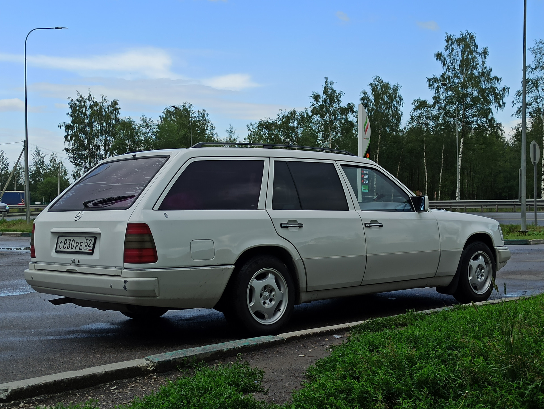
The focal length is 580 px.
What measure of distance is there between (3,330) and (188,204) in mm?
2288

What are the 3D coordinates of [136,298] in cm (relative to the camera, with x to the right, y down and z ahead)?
(-107, 74, 455)

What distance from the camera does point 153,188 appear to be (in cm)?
481

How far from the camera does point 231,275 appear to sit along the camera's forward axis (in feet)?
16.4

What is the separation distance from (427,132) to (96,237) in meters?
60.3

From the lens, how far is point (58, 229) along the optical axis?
518cm

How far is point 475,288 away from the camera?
7117 millimetres

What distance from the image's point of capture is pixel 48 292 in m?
5.20

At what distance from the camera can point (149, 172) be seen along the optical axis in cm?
505

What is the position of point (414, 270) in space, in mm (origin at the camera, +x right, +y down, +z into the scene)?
(1567, 730, 6371)

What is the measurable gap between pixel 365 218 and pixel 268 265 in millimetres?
1391

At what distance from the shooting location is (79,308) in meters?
6.97

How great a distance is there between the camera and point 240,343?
448cm

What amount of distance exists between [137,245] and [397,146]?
215ft

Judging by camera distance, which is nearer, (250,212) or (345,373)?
(345,373)

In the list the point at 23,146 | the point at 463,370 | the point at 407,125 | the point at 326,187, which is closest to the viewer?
the point at 463,370

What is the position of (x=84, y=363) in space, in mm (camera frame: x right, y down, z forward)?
(-1384, 1170, 4254)

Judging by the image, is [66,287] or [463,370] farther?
[66,287]

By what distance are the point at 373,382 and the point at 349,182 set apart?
129 inches

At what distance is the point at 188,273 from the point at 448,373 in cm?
227

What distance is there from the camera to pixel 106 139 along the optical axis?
2805 inches

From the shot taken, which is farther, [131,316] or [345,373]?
[131,316]

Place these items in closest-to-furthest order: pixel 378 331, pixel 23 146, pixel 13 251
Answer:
pixel 378 331, pixel 13 251, pixel 23 146
